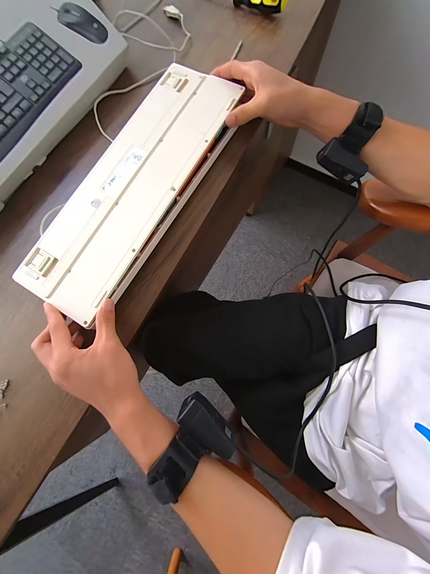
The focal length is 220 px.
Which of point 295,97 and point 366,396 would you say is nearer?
point 295,97

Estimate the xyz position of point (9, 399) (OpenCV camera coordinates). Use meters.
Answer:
(-0.270, 0.147, 0.285)

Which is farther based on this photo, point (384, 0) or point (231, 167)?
point (384, 0)

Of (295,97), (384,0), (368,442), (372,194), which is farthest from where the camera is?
(384,0)

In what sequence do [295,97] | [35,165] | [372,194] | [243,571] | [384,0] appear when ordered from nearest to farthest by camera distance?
[243,571]
[295,97]
[35,165]
[372,194]
[384,0]

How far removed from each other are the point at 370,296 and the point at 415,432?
0.204 m

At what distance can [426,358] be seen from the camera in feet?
0.825

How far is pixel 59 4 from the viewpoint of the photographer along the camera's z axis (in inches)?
13.25

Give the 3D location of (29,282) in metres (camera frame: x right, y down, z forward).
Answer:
(-0.238, -0.006, 0.279)

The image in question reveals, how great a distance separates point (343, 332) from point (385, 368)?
0.067 metres

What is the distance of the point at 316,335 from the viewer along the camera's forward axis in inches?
13.70

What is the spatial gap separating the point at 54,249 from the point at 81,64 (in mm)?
321

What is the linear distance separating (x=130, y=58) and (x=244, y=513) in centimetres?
70.8

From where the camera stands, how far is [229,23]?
43.6cm

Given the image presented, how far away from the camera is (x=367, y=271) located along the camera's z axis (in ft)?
1.692

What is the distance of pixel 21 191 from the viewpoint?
0.361m

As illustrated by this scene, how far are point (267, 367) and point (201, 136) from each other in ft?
1.213

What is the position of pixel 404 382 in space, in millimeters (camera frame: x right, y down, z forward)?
(230, 117, 265)

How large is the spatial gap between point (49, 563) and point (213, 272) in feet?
4.261

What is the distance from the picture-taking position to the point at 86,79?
0.364 meters

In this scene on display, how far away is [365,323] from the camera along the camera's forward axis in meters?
0.342

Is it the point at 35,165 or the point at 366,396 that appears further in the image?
the point at 35,165

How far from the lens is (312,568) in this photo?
187 mm
